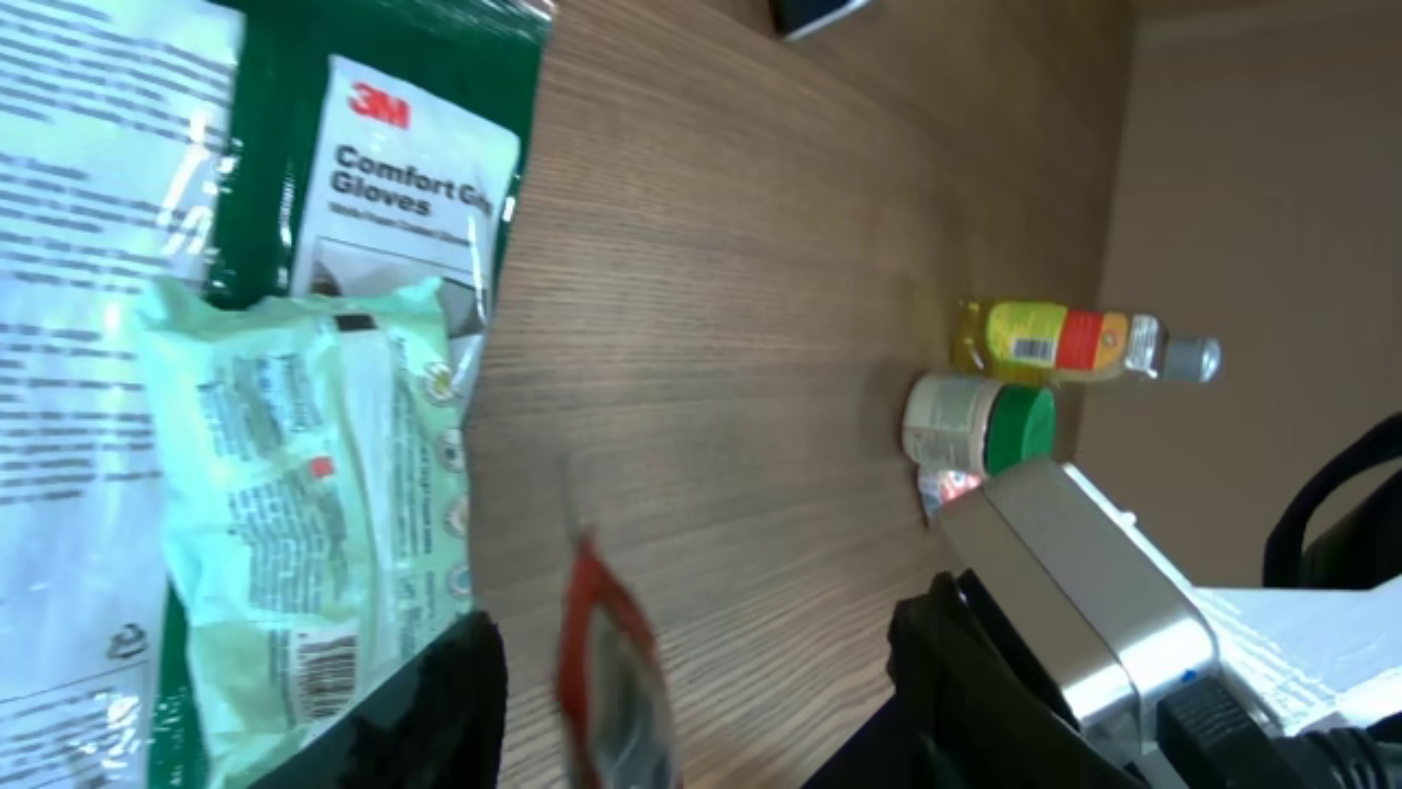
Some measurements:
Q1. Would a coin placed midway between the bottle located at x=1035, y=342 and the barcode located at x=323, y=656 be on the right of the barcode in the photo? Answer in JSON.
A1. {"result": "yes"}

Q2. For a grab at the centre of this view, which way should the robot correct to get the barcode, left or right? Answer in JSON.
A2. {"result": "left"}

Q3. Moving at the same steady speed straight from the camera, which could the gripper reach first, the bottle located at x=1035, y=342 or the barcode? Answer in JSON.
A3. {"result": "the barcode"}

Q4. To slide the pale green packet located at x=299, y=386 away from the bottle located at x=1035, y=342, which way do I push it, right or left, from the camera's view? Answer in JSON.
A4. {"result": "left"}

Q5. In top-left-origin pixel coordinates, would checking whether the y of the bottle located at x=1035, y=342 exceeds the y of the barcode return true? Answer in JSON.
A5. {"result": "no"}

